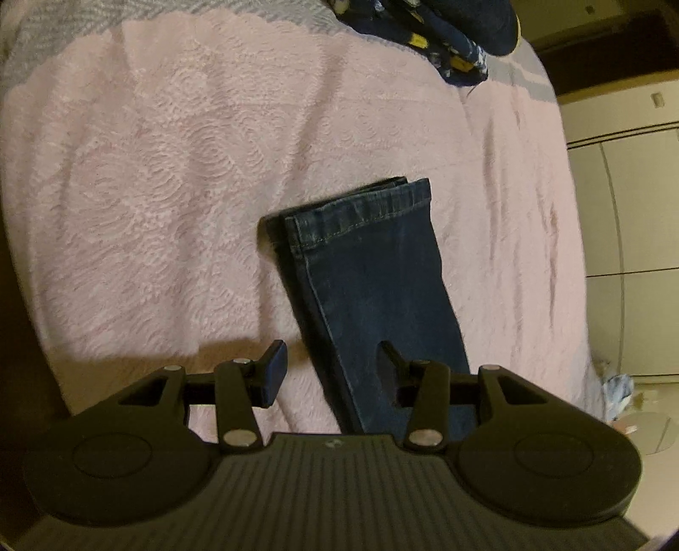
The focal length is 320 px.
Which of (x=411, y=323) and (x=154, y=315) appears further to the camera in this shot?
(x=411, y=323)

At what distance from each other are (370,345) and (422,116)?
0.789ft

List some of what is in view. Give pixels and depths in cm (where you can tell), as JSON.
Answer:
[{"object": "pale tiled floor", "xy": [627, 211]}, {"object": "pink bedspread", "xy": [169, 169], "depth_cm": 13.5}]

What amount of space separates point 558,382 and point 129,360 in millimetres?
902

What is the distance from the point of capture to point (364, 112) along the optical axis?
0.24 metres

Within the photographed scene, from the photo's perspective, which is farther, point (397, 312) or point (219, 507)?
point (397, 312)

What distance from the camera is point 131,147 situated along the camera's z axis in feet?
0.40

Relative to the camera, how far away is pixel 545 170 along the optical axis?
62.6 cm

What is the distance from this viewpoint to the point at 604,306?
154.9 centimetres

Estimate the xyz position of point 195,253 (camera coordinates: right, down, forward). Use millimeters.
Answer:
(-71, -12, 148)

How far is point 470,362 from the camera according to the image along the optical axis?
0.33 m

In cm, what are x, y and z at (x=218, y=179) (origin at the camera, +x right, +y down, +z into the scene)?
(-6.3, -5.2, 15.5)

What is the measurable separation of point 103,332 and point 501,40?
19.68 inches

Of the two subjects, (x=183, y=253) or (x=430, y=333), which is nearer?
(x=183, y=253)

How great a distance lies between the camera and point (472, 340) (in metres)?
0.34

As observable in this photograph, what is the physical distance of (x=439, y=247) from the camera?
0.30m

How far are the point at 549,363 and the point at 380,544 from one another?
0.74 m

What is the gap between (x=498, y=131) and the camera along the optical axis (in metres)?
0.46
